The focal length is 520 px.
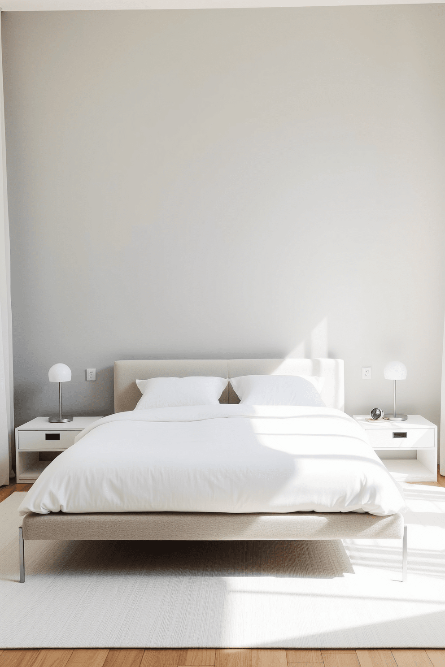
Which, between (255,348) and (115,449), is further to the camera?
(255,348)

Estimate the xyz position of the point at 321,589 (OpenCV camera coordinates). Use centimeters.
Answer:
(42, 109, 222)

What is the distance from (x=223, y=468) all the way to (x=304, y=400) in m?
1.33

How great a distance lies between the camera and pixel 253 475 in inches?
89.0

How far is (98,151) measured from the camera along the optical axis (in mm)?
4039

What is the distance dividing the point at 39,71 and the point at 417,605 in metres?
4.24

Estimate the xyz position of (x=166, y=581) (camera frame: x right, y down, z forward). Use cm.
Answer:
(-25, 108, 228)

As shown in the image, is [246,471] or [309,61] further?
[309,61]

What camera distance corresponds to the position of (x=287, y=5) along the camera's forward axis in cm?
390

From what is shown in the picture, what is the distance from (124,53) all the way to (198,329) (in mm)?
2183

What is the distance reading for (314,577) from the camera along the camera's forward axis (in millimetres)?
2316

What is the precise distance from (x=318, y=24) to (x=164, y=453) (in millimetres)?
3397

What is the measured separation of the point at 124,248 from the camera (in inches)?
161

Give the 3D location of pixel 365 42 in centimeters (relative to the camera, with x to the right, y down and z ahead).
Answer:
(108, -219, 392)

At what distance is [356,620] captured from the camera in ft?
6.57

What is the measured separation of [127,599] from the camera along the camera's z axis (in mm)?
2146

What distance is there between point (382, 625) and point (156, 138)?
350 cm

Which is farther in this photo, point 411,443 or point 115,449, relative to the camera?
point 411,443

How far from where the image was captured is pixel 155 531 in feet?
7.45

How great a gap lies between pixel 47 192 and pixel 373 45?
2714 millimetres

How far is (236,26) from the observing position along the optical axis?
156 inches
